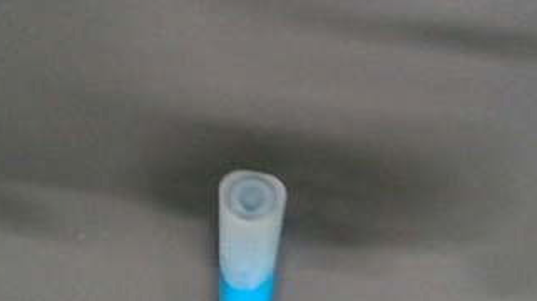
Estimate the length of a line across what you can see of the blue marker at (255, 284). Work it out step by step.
True size ≈ 1.6 cm
Edge pixels: (219, 284), (275, 284)
Size in the image = 275 − 219 = 56 px
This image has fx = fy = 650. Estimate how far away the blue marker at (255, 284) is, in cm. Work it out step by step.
Distance from the camera = focal length × true size ÷ size in the image = 650 × 1.6 ÷ 56 = 18.6 cm
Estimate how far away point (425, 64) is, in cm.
11.8
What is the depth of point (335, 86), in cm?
12.6
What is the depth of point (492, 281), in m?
0.178
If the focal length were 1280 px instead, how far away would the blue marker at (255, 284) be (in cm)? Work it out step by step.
Distance from the camera = focal length × true size ÷ size in the image = 1280 × 1.6 ÷ 56 = 36.6 cm
